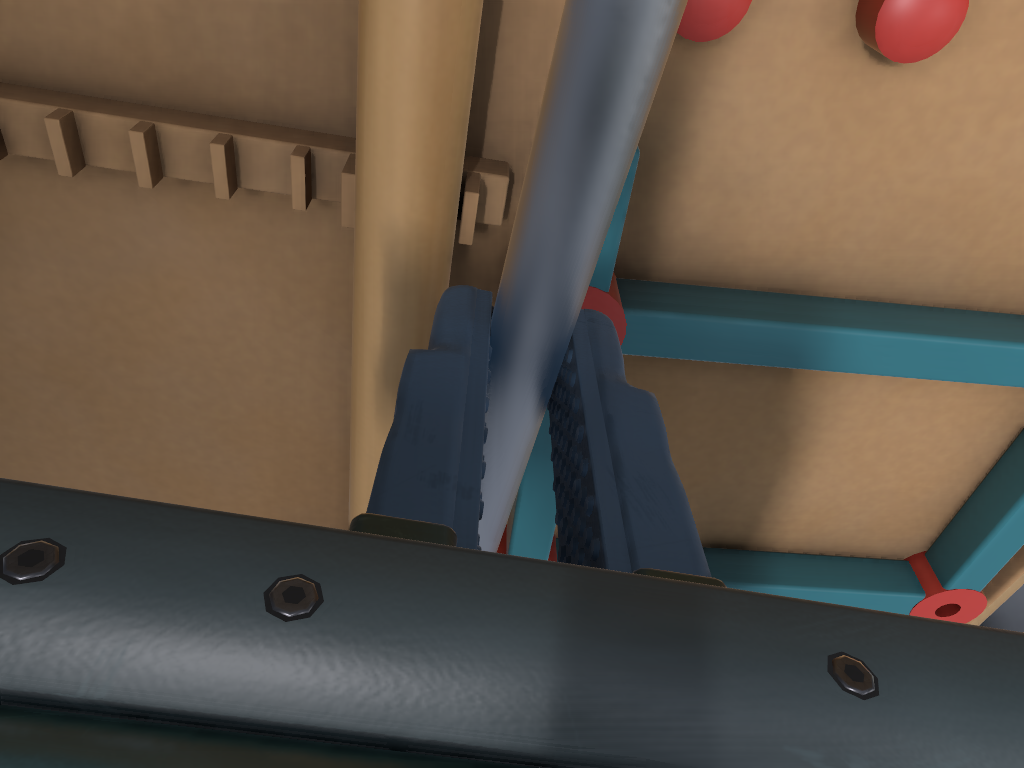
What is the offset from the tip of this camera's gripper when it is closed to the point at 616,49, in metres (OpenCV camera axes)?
(0.012, -0.034, -0.061)

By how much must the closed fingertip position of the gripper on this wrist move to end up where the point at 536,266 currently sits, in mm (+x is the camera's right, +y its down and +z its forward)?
(2, -10, -35)

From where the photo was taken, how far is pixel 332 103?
0.652ft

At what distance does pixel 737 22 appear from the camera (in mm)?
173

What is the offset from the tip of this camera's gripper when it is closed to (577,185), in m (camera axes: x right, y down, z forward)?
(0.008, -0.020, -0.047)

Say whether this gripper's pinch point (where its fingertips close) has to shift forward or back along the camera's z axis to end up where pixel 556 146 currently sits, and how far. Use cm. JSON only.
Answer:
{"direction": "back", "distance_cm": 4.9}

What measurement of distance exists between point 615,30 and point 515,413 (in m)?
0.075

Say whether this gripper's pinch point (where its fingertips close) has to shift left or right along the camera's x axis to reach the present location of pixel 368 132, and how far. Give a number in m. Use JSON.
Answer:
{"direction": "left", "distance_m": 0.037}

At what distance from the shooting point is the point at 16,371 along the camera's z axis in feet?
0.856

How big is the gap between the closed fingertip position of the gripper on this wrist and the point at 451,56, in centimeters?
6.6

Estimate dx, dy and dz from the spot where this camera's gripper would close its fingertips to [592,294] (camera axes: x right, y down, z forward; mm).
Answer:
(23, -17, 62)

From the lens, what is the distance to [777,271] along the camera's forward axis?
0.769 ft

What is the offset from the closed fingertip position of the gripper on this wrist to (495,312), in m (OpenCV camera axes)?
(-0.005, -0.003, -0.021)

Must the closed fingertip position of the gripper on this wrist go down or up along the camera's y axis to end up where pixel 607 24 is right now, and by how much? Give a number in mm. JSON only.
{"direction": "up", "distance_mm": 36}

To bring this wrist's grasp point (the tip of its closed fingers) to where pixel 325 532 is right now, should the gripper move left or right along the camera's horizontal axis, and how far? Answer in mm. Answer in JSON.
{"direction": "left", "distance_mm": 19}

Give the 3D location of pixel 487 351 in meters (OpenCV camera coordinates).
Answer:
(-0.004, -0.006, 0.125)

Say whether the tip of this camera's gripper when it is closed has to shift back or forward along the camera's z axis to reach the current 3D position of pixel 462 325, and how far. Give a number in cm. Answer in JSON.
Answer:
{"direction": "back", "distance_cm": 2.3}

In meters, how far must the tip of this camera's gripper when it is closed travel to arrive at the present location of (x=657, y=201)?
0.092
